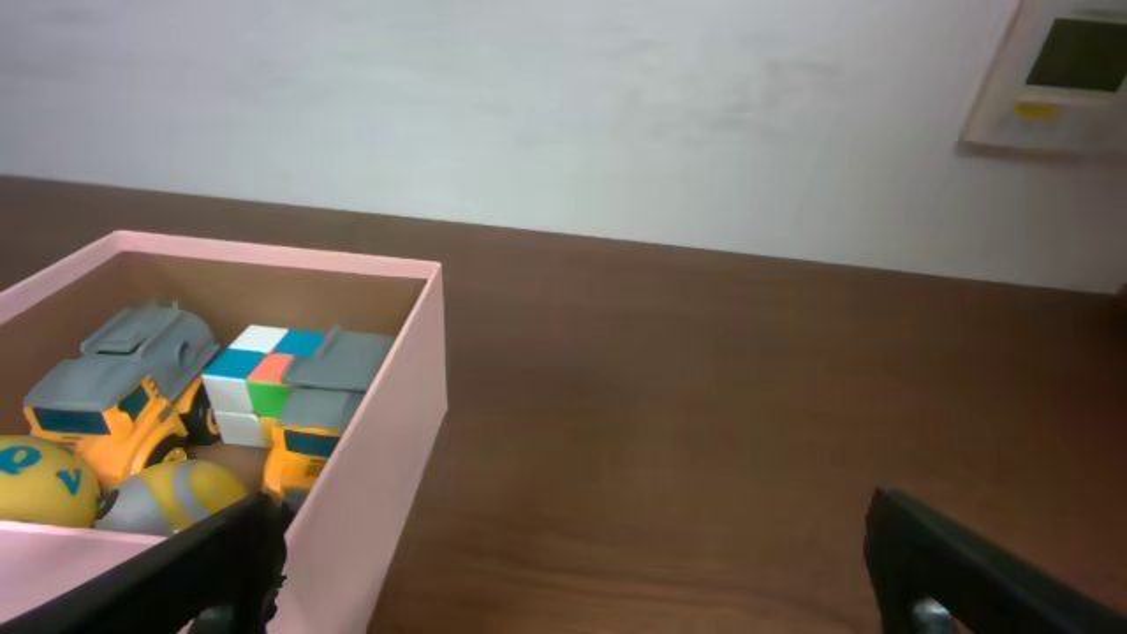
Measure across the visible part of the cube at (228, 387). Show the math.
Real size ≈ 3.4 cm
Opposite edges: (224, 410), (237, 348)
Size in the image = sqrt((237 - 224)^2 + (410 - 348)^2) = 63 px
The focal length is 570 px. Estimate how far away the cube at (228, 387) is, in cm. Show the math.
Distance from the camera = focal length * real size / size in the image = 570 * 3.4 / 63 = 30.8 cm
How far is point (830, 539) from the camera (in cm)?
30.7
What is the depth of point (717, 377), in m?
0.422
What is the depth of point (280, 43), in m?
0.550
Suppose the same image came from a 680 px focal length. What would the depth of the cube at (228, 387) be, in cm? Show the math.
Distance from the camera = focal length * real size / size in the image = 680 * 3.4 / 63 = 36.7 cm
